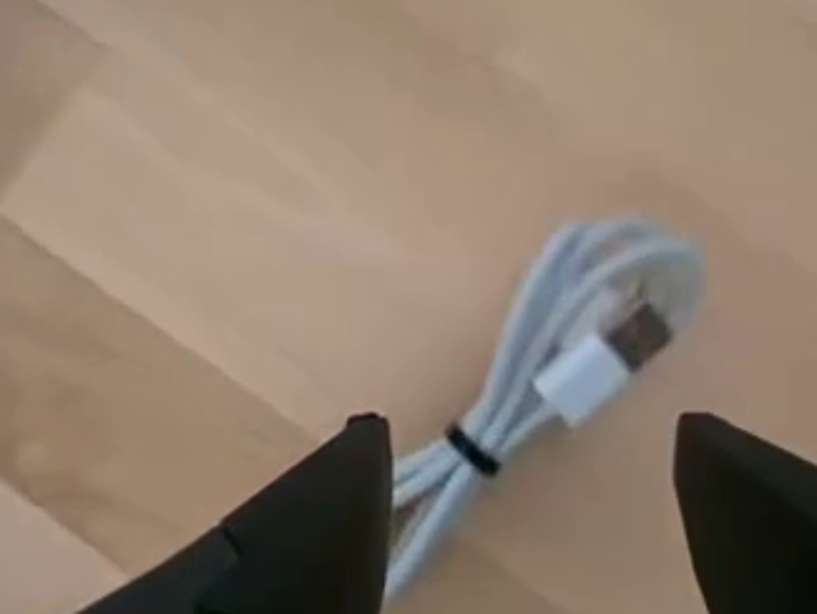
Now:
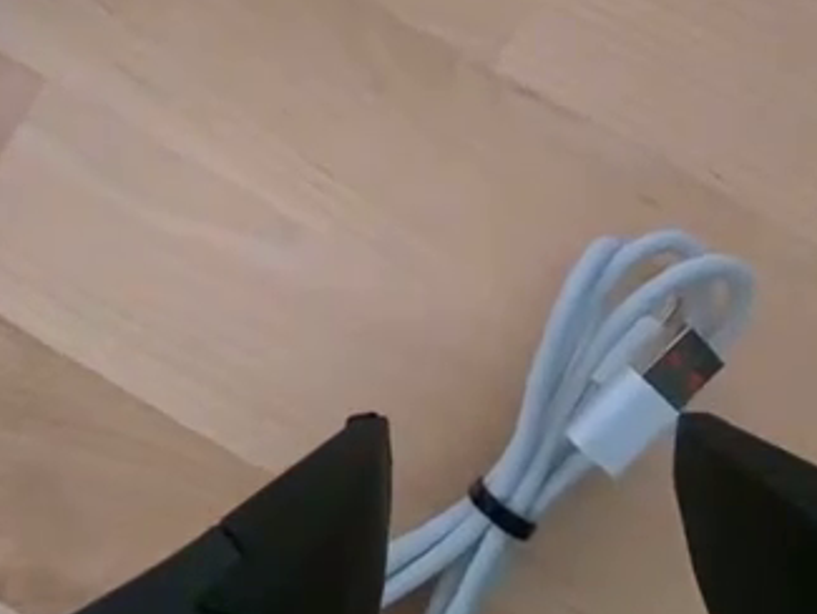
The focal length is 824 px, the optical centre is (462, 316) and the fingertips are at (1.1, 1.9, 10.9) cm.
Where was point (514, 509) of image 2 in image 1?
[483, 449]
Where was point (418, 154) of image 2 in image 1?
[425, 135]
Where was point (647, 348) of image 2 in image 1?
[608, 316]
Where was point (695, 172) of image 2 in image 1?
[660, 162]
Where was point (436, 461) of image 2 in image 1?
[419, 403]
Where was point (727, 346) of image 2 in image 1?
[683, 320]
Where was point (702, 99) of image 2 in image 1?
[672, 99]
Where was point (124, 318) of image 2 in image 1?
[160, 261]
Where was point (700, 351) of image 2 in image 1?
[654, 321]
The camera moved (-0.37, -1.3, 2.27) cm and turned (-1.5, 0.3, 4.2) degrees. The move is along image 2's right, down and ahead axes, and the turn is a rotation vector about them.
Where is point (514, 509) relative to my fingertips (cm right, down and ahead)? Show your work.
In image 1: (483, 449)
Lens distortion: small
Without the rotation = (483, 449) rotated by (1.5, -0.3, -4.2) degrees = (487, 425)
Parallax in y = 425 - 509 = -84 px
Pixels from centre = 425 - 316 = 109 px
Depth = (focal length · move down - pixels from centre · move ahead) / parallax = (824 · (-1.3) - 109 · 2.27) / (-84) = (-1071.2 - 247.43) / (-84) = -1318.63 / (-84) = 15.7 cm
Right of the camera = (x - centre x) · depth / focal length = (514 - 462) · 15.7 / 824 = 1.0 cm
Down from the camera = (y - centre y) · depth / focal length = (509 - 316) · 15.7 / 824 = 3.7 cm
From the fingertips = (right, down, depth) - fingertips = (1.0, 3.7, 15.7) - (1.1, 1.9, 10.9) = (-0.1, 1.8, 4.8) cm
Would closing now pinch that exact spot? no
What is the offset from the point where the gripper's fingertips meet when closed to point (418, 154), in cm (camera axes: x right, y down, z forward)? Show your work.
In image 1: (425, 135)
Lens distortion: small
Without the rotation = (425, 135) rotated by (1.5, -0.3, -4.2) degrees = (406, 116)
Parallax in y = 116 - 154 = -38 px
Pixels from centre = 116 - 316 = -200 px
Depth = (focal length · move down - pixels from centre · move ahead) / parallax = (824 · (-1.3) - (-200) · 2.27) / (-38) = (-1071.2 - (-454)) / (-38) = -617.2 / (-38) = 16.2 cm
Right of the camera = (x - centre x) · depth / focal length = (418 - 462) · 16.2 / 824 = -0.9 cm
Down from the camera = (y - centre y) · depth / focal length = (154 - 316) · 16.2 / 824 = -3.2 cm
From the fingertips = (right, down, depth) - fingertips = (-0.9, -3.2, 16.2) - (1.1, 1.9, 10.9) = (-2.0, -5.1, 5.3) cm
Would closing now pinch that exact spot? no
